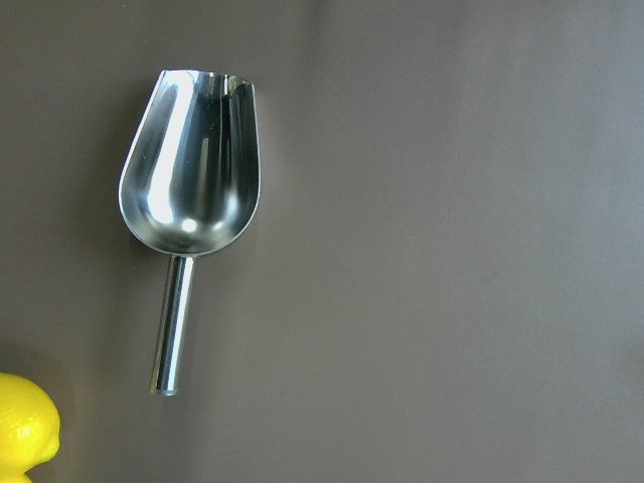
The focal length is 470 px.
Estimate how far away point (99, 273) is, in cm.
36.1
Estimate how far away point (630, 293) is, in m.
0.376
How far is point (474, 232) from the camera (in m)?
0.371
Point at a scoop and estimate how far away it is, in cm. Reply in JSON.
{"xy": [188, 186], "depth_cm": 33.3}
